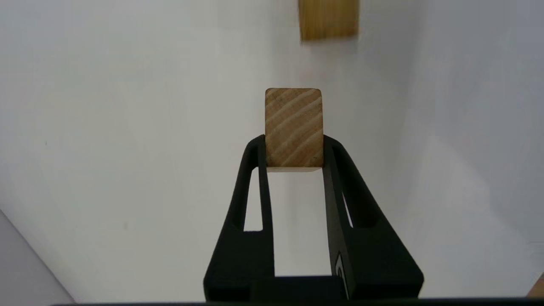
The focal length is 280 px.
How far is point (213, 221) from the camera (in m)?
0.289
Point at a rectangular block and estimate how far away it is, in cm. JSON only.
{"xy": [328, 19], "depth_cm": 13.3}
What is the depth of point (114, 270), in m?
0.367
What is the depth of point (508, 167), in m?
0.213
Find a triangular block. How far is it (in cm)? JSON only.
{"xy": [293, 123], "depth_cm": 12.0}
